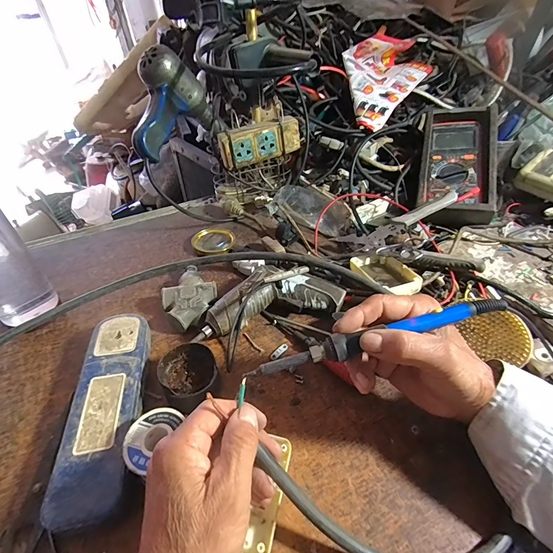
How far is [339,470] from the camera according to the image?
0.296 m

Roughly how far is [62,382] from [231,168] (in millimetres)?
382

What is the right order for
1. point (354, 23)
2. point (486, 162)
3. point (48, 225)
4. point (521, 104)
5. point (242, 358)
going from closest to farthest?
point (242, 358)
point (486, 162)
point (521, 104)
point (354, 23)
point (48, 225)

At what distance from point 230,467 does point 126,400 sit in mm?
155

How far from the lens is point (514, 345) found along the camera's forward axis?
35.1 cm

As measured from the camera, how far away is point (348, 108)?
617 mm

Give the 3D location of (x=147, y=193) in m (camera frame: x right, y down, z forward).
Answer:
(-0.699, -0.450, 1.774)

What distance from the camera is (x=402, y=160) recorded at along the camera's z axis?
58.2 centimetres

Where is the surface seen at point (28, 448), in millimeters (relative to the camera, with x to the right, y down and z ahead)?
(-233, 162, 309)

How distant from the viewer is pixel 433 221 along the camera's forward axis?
0.524 m

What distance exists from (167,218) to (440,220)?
0.461 m

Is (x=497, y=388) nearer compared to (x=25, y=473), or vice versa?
(x=497, y=388)

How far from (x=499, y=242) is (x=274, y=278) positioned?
0.350 m

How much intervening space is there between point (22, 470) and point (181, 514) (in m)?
0.209

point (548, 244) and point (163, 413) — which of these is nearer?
point (163, 413)

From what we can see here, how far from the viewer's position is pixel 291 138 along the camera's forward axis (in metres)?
0.551

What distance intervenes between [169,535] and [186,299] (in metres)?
0.257

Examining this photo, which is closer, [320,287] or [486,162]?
[320,287]

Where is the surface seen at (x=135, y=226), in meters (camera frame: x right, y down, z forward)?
(-0.248, -0.088, 0.577)

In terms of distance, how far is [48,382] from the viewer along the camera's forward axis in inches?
14.12

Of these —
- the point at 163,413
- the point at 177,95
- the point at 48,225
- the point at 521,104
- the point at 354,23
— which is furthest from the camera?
the point at 48,225

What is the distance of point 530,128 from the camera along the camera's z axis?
59.3 centimetres

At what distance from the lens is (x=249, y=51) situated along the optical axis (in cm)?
48.2
